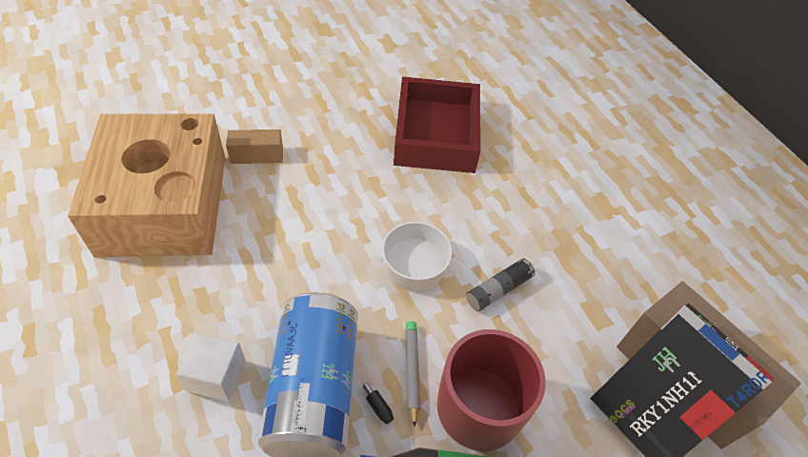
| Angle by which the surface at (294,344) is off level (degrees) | 24 deg |
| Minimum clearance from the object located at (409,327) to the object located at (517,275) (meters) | 0.056 metres |
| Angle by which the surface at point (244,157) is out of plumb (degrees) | 0 deg |
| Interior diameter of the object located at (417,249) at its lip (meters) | 0.063 metres |
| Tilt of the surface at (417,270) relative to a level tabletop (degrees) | 0 deg |
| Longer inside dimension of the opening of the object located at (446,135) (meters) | 0.093 metres |
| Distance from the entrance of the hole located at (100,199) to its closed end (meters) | 0.006 metres |
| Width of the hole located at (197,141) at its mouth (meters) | 0.009 metres |
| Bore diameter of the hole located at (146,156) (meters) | 0.044 metres |
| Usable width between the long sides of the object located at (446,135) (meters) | 0.076 metres |
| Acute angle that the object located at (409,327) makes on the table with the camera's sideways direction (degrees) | 89 deg |
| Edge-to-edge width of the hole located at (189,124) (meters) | 0.017 metres |
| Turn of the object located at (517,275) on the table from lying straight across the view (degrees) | 35 deg |
